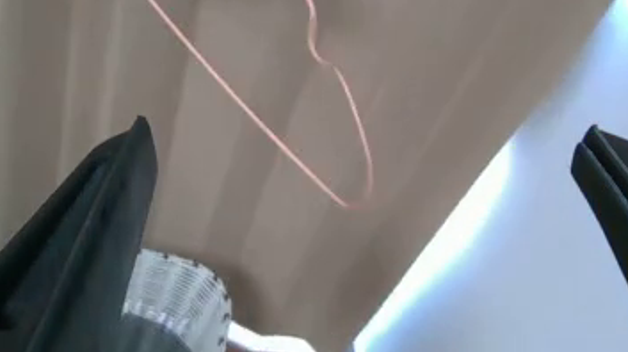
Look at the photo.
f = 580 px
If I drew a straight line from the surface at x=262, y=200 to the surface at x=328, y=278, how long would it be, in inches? 9.7 inches
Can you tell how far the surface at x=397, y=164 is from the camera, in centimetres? 89.3 centimetres
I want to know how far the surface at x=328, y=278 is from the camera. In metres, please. 1.090 metres
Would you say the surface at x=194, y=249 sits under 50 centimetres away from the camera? No
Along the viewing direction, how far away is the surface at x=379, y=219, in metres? 0.979 metres
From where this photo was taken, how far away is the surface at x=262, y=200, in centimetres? 93.4 centimetres
